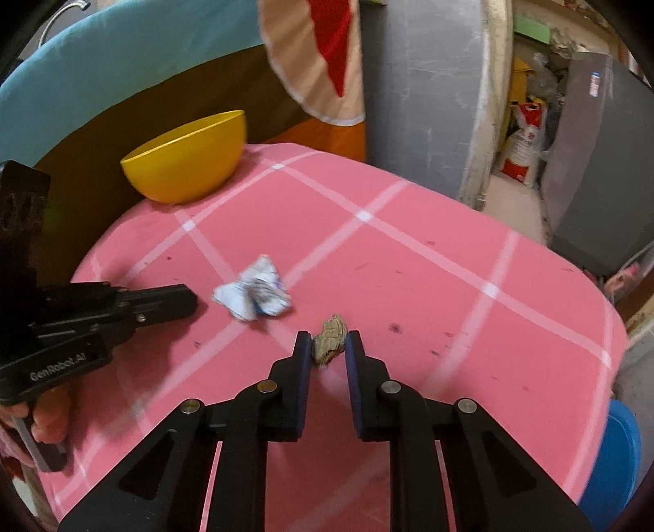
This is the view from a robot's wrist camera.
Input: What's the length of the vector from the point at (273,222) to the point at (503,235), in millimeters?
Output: 183 millimeters
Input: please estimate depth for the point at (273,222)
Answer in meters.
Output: 0.188 meters
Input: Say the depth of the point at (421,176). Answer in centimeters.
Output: 57.4 centimeters
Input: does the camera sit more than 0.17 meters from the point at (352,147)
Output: yes
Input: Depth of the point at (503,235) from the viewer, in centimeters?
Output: 16.1 centimeters
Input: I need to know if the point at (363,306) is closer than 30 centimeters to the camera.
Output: yes
